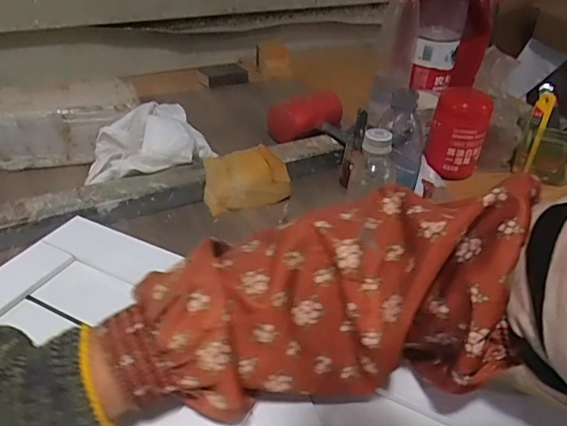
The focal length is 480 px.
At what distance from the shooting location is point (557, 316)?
20.9 cm

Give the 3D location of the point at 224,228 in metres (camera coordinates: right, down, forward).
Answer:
(-0.082, 0.022, 0.663)

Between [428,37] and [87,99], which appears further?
[428,37]

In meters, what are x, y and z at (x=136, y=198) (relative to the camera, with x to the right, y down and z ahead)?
(-0.203, -0.019, 0.661)

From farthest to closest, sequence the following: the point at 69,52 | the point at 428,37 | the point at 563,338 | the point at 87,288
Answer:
1. the point at 69,52
2. the point at 428,37
3. the point at 87,288
4. the point at 563,338

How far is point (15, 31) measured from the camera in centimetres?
105.5

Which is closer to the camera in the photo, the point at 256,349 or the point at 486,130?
the point at 256,349

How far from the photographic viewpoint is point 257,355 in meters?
0.254

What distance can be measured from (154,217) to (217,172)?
0.109 m

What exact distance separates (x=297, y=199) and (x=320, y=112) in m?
0.226

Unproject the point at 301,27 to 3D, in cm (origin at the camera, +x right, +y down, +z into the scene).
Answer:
(4.8, -49.7, 129.9)

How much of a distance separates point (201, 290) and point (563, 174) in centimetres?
78.8

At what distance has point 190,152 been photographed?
2.369 ft

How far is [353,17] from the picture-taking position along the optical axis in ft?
4.699

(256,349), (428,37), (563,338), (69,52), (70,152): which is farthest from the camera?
(69,52)

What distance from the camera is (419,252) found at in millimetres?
229

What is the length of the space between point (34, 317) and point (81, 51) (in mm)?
1007

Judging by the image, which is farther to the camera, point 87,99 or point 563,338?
point 87,99

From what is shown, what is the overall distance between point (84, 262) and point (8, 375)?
0.531 ft

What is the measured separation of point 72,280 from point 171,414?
0.484 ft

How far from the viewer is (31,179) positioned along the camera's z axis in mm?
743

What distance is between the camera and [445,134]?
791mm

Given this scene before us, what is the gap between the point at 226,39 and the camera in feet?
4.043
